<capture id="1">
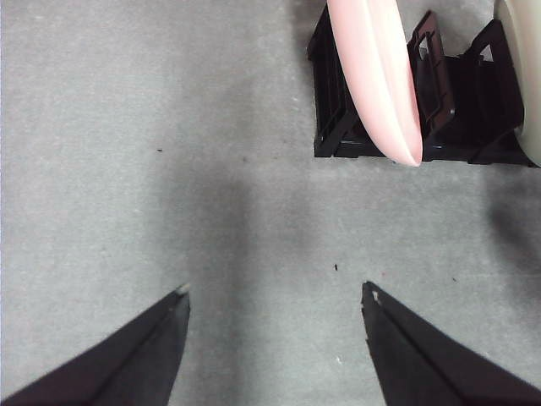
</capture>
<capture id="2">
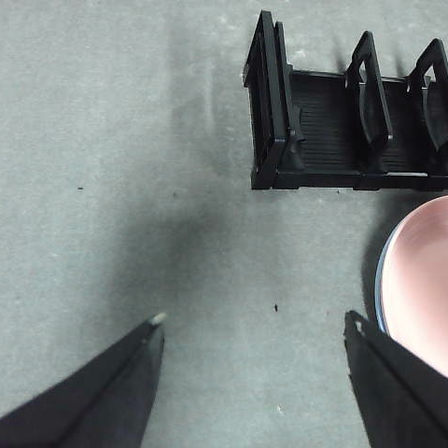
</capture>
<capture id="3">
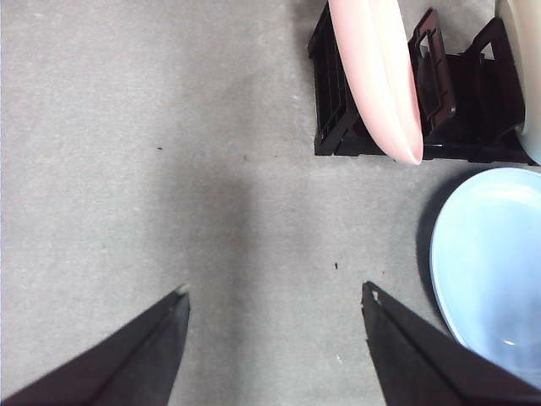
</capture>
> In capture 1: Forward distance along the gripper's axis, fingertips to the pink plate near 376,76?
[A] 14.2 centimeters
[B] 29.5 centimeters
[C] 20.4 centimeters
[A] 14.2 centimeters
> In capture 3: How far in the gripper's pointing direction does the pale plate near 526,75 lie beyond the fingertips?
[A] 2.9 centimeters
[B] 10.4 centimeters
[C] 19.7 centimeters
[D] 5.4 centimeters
[C] 19.7 centimeters
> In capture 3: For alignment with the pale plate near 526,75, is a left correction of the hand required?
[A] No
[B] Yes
[A] No
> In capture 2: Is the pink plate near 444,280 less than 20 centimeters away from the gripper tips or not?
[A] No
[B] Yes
[A] No
